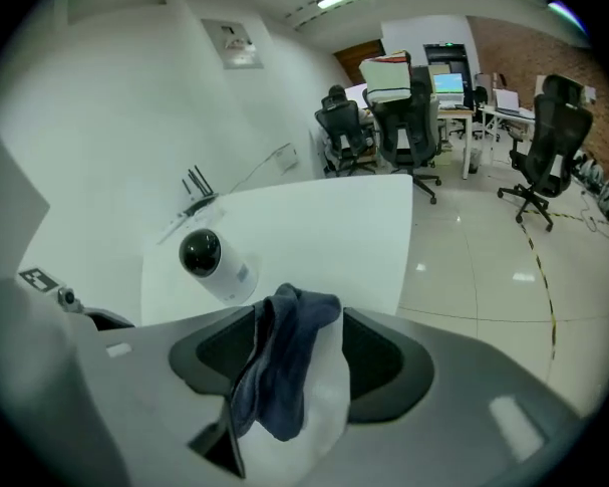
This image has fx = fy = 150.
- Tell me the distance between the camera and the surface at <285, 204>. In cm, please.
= 38.8
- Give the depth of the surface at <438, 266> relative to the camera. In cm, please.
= 78.8
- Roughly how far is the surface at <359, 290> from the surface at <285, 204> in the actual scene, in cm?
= 29.6
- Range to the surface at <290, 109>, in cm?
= 123.4
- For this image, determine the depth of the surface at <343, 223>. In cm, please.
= 25.3
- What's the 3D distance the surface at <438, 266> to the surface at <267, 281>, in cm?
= 107.7
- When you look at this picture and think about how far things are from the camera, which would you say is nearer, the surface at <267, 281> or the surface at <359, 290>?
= surface at <359, 290>
